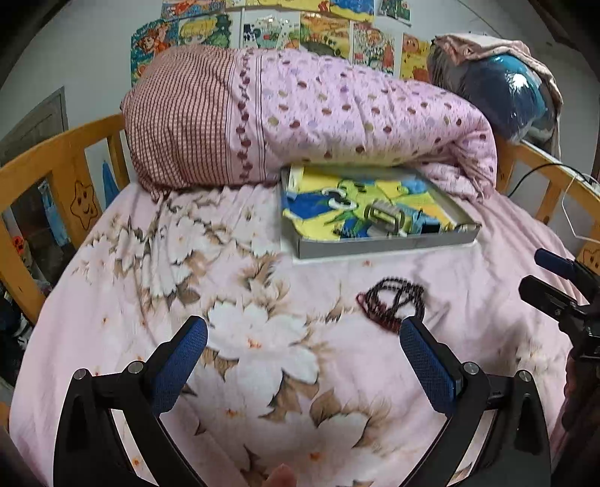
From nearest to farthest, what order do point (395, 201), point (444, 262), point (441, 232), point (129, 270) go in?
point (129, 270) → point (444, 262) → point (441, 232) → point (395, 201)

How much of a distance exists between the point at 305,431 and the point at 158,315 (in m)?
0.181

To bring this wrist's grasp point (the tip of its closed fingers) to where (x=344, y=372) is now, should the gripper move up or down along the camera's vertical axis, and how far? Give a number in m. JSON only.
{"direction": "down", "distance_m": 0.070}

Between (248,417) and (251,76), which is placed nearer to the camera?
(248,417)

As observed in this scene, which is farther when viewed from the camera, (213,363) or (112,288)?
(112,288)

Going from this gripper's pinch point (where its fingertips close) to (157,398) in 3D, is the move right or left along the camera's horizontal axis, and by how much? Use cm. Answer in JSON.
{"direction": "left", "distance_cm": 4.9}

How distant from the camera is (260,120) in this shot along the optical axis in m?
0.344

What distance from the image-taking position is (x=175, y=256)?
11.11 inches

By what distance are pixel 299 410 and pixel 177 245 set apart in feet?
0.876

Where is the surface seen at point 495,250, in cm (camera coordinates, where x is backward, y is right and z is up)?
(-31.1, 35.8, 0.4)

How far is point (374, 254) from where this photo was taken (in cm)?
31.0

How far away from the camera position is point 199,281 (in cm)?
25.2

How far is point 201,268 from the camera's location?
270mm

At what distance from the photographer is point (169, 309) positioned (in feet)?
0.676

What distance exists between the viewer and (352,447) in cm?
12.4

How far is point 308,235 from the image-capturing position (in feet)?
1.094

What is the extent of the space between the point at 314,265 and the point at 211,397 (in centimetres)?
19.5

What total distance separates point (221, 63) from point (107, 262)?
1.412 ft

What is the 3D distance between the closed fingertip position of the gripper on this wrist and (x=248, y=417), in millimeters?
105

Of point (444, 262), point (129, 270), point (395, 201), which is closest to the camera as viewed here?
point (129, 270)

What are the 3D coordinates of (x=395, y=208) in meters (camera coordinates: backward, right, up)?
(-0.317, 0.140, 0.065)

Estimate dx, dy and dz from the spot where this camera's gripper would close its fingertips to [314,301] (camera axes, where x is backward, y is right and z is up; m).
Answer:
(-0.115, 0.014, -0.018)

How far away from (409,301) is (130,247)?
1.258ft

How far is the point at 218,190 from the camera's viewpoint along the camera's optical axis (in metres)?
0.436

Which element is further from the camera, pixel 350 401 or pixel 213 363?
pixel 213 363

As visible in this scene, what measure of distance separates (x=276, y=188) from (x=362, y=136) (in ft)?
0.650

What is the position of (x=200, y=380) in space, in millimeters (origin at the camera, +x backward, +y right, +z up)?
(-164, -87, -111)
